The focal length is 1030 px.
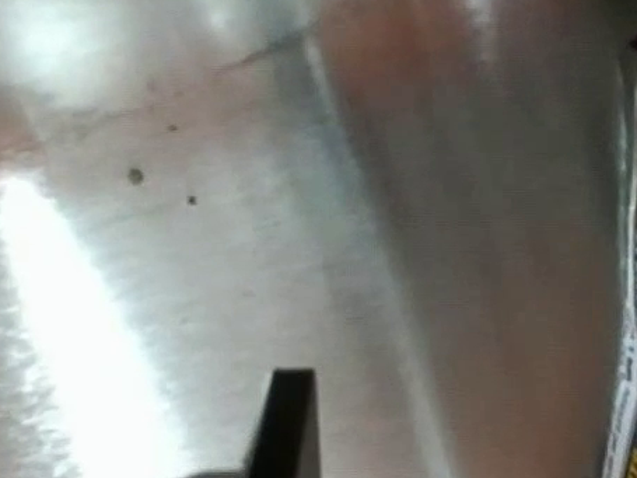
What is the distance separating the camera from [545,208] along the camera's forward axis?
0.604 feet

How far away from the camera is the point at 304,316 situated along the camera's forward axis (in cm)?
19.6

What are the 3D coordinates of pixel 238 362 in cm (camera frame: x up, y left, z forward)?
(-2.4, 1.5, 20.0)

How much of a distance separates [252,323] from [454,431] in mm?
44

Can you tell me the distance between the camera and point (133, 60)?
7.40 inches

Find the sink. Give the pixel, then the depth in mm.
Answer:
[335, 216], 190 mm

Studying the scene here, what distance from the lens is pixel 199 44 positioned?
0.608 ft

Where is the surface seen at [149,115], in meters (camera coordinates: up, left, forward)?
(0.022, 0.030, 0.190)

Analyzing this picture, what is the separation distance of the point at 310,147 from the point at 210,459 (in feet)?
0.218

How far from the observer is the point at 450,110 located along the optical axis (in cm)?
18.2

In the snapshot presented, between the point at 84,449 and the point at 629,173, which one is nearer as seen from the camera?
the point at 629,173

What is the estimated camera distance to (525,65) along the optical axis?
0.178 metres

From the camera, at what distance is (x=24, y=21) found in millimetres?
189

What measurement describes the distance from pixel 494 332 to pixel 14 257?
0.092 metres

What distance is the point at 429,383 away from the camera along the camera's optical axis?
19.5 cm

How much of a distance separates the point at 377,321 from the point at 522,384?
30 mm
